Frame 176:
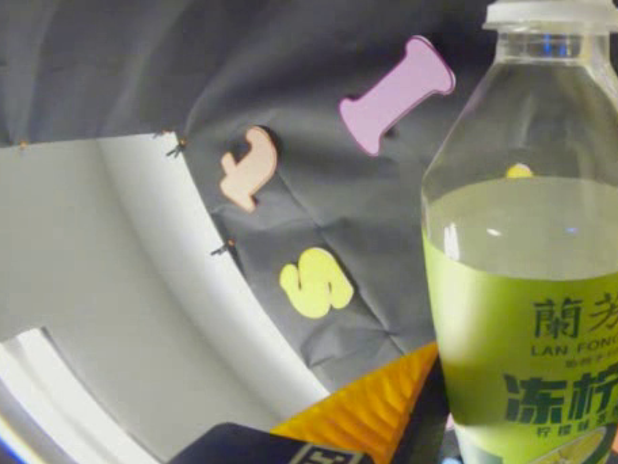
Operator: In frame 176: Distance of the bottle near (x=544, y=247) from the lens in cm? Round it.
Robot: Roughly 7 centimeters.
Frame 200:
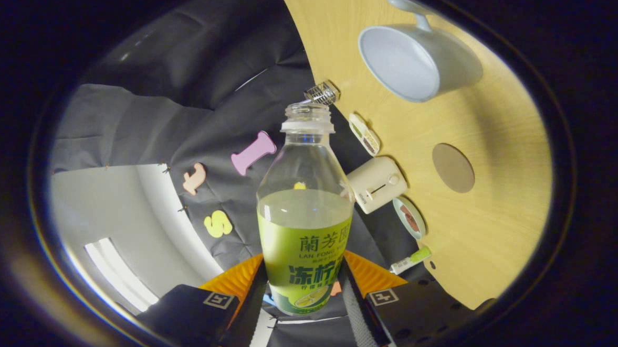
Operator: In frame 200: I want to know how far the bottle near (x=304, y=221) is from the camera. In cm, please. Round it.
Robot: Somewhere near 8 centimeters.
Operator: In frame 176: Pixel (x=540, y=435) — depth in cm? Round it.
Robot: Estimated at 9 centimeters.
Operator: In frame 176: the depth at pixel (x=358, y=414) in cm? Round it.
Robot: Pixel (x=358, y=414) sits about 11 centimeters away.
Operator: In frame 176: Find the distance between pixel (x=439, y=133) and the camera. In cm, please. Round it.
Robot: I'd say 85 centimeters.
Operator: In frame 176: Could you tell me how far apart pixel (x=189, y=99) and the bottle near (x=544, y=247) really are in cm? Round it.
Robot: About 139 centimeters, straight-line.
